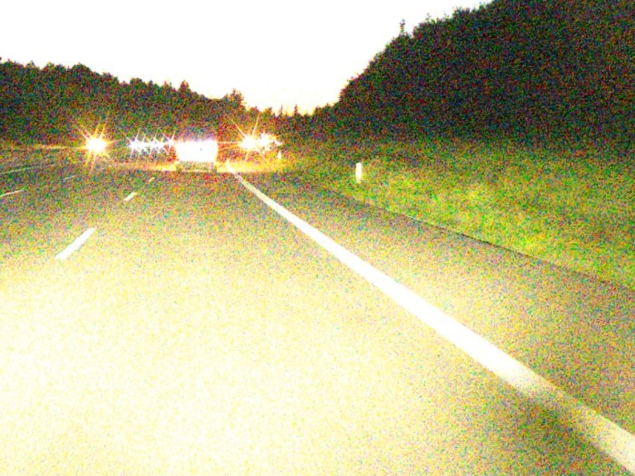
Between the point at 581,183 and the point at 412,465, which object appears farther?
the point at 581,183

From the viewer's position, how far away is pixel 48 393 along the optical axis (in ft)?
26.6

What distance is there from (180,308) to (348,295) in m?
2.17

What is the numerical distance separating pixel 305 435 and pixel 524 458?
3.71 feet

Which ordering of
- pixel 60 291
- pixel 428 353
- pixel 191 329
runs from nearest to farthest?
pixel 428 353 < pixel 191 329 < pixel 60 291

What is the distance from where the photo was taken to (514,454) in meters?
6.83

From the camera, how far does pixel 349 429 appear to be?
7.31m

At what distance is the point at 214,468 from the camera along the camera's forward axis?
250 inches

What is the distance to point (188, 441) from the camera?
6.86m

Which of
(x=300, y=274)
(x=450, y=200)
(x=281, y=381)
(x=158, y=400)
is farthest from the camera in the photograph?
(x=450, y=200)

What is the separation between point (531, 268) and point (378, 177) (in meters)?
25.0

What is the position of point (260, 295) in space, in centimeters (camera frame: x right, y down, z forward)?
(-58, 55, 1354)

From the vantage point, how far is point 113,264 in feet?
53.7

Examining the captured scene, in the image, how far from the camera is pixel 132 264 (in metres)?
16.5

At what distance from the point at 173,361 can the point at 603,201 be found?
19410 mm

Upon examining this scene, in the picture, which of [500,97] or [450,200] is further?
[500,97]

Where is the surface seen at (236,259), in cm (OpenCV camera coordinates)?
(-107, 27, 1763)

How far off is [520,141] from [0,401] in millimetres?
33591

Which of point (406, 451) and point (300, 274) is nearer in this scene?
point (406, 451)

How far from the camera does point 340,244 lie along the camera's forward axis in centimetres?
2059

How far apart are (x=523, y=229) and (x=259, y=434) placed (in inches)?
665

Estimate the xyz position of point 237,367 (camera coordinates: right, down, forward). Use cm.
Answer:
(-55, 85, 928)

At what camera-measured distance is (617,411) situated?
26.6 feet
